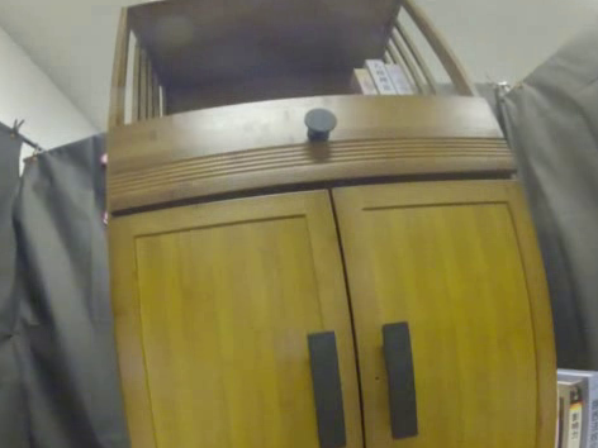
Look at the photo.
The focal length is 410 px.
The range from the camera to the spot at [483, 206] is 20.5 inches.
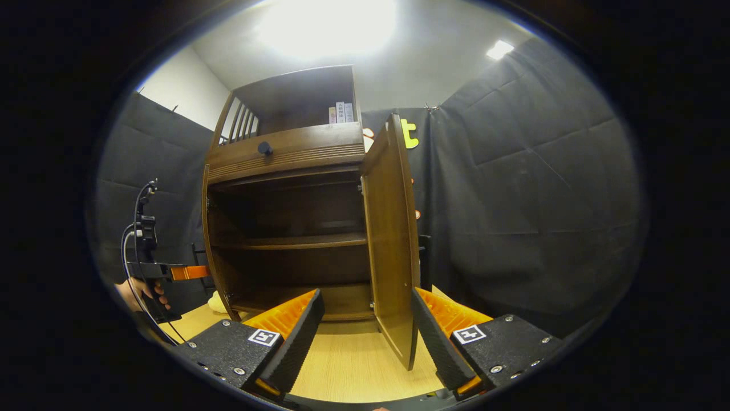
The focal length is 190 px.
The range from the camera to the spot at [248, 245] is 18.7 inches.
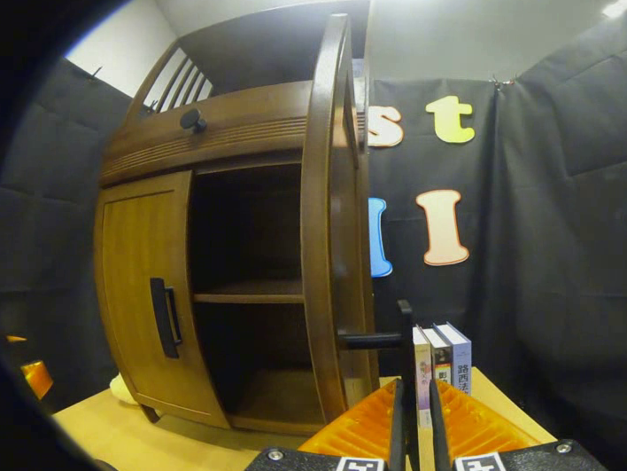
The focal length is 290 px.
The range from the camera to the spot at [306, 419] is 17.5 inches.
